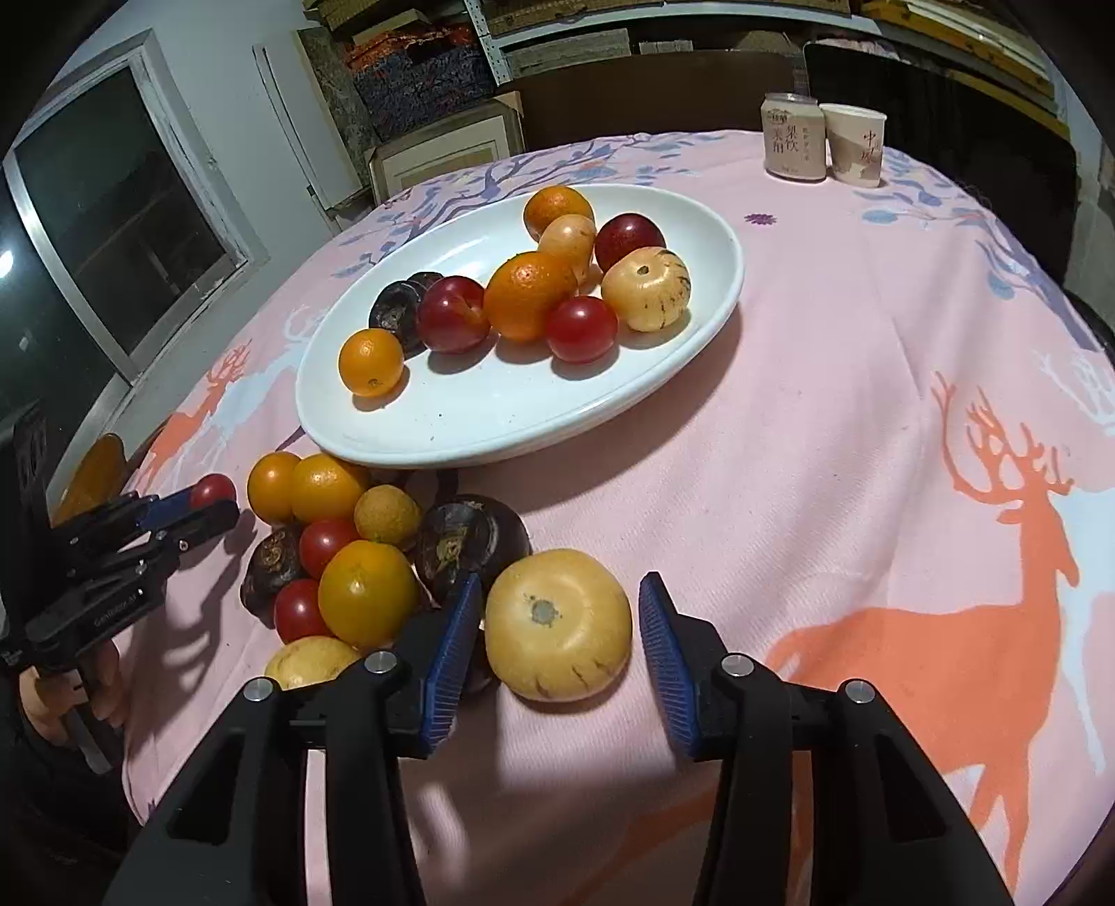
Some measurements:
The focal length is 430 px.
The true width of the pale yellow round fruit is 40 mm.
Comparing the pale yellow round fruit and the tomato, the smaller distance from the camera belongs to the pale yellow round fruit.
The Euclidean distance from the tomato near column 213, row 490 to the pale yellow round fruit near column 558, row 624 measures 202 mm.
